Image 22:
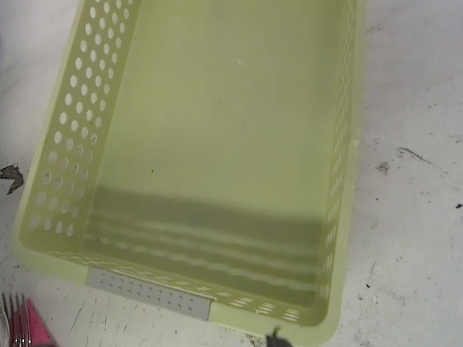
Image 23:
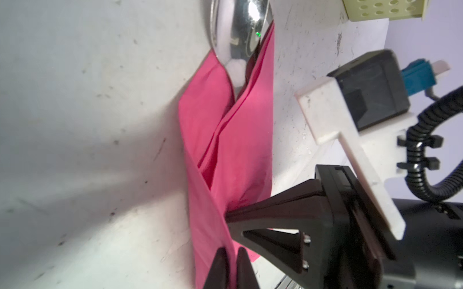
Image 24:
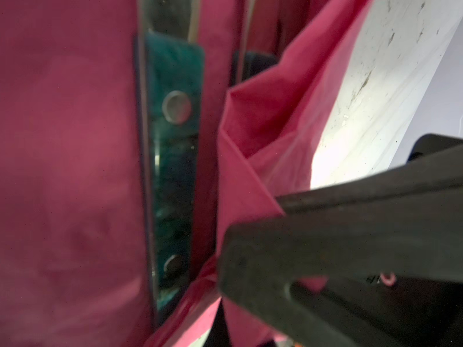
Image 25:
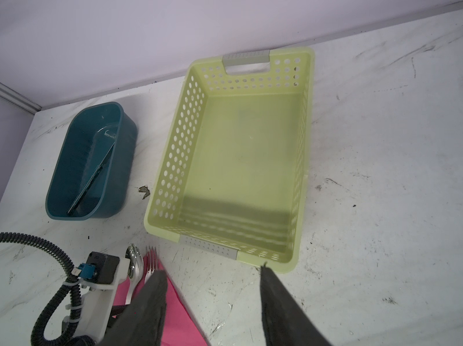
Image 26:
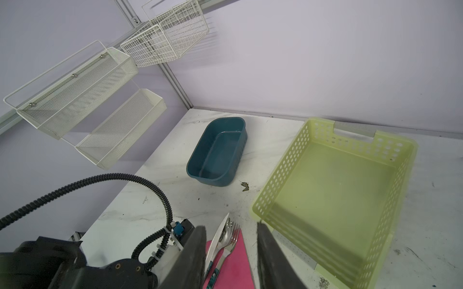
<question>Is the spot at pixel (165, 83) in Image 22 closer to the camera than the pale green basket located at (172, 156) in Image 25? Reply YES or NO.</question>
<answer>NO</answer>
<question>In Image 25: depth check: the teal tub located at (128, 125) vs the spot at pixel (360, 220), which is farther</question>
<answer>the teal tub located at (128, 125)</answer>
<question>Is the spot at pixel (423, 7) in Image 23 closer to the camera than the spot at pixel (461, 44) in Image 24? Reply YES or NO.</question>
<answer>YES</answer>
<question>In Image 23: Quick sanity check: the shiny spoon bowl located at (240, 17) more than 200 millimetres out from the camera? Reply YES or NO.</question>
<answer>NO</answer>
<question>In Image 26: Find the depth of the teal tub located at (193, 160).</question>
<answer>562 millimetres</answer>
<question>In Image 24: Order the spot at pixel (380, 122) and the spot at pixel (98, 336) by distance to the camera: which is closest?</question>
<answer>the spot at pixel (98, 336)</answer>
